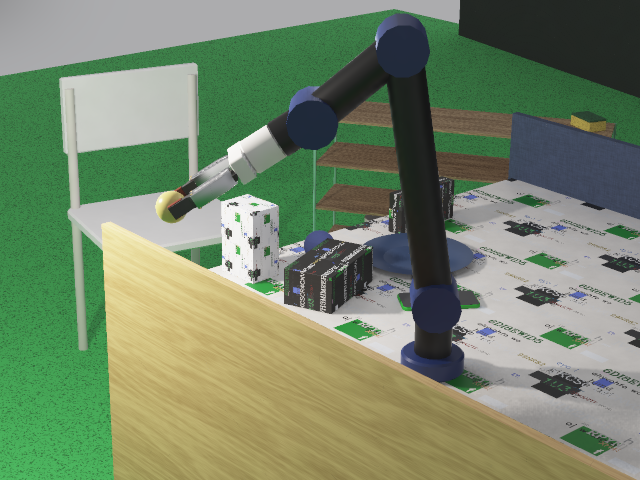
Q1. Guess how far the point at (x=43, y=418) is from the lens.
1. 372 cm
2. 616 cm
3. 1019 cm
4. 1686 cm
A1. 1

Q2. In terms of distance from the camera, does the point at (x=29, y=464) exceed the point at (x=469, y=291)?
1. Yes
2. No
A2. 1

Q3. Can you see whether the point at (x=369, y=211) or the box located at (x=250, y=238) is farther from the camera?
1. the box located at (x=250, y=238)
2. the point at (x=369, y=211)
A3. 2

Q4. what depth is the point at (x=354, y=245) at
1. 598 cm
2. 275 cm
A4. 2

Q5. If you stretched a string from the box located at (x=250, y=238) straight to the point at (x=29, y=464), how long would it be?
1. 65 cm
2. 355 cm
3. 115 cm
4. 202 cm
A5. 3

Q6. Distance between the point at (x=469, y=259) and the point at (x=43, y=418) please
1. 70 cm
2. 146 cm
3. 301 cm
4. 623 cm
A6. 2

